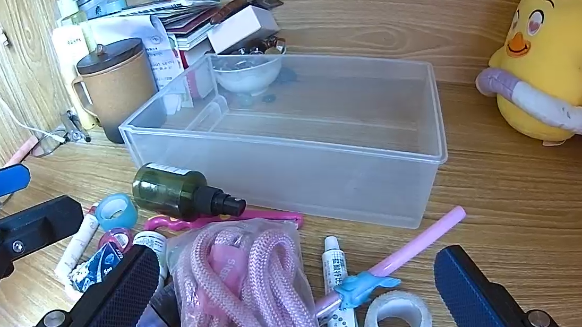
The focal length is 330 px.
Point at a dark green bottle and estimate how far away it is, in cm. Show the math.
Location: (182, 194)
Opposite edges: (183, 219), (195, 171)
Size in pixels = √((195 - 183)² + (219 - 171)²) = 49 px
Real size ≈ 3.8 cm
Depth = focal length × real size / size in pixels = 330 × 3.8 / 49 = 25.6 cm
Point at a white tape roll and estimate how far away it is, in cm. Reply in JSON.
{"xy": [394, 304], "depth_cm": 17.2}
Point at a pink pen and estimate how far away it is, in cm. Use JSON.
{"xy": [414, 247], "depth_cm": 18.2}
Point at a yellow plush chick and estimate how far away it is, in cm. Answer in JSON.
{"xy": [550, 69], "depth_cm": 23.0}
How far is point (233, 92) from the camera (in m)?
0.40
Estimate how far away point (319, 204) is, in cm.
24.9
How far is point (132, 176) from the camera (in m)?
0.33
